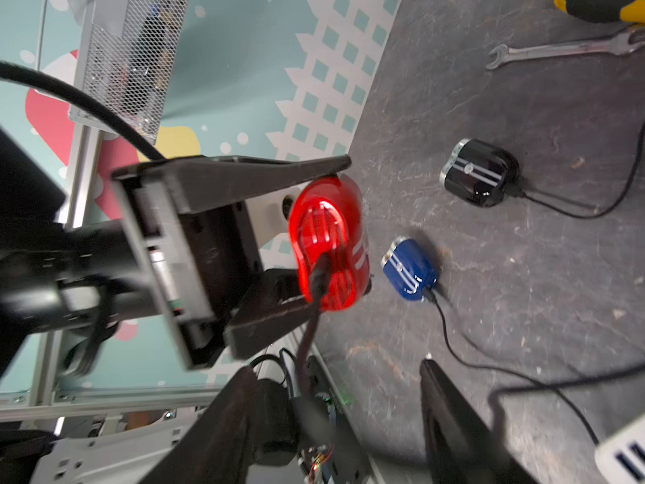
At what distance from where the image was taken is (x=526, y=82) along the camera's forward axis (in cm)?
26.2

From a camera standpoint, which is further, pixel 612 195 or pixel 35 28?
pixel 35 28

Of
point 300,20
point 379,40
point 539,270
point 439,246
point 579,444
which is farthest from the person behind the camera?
point 379,40

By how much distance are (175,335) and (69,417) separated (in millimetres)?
673

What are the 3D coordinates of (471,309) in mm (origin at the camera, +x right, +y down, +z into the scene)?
(152, 64, 270)

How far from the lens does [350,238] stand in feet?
0.397

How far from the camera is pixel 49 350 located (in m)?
0.531

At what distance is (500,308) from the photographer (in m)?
0.246

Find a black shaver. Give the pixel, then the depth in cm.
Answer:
[480,171], 25.4 cm

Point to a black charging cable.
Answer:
[309, 330]

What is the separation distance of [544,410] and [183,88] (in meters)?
0.625

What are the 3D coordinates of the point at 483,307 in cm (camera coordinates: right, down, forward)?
(15.8, 6.0, 26.0)

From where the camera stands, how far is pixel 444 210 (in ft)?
1.051

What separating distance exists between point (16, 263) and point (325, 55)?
570mm

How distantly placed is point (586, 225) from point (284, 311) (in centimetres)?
23.9

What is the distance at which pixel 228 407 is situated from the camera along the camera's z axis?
81 mm

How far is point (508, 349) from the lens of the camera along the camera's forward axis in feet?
0.769

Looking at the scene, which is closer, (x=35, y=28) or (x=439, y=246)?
(x=439, y=246)

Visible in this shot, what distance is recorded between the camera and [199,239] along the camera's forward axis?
0.132m
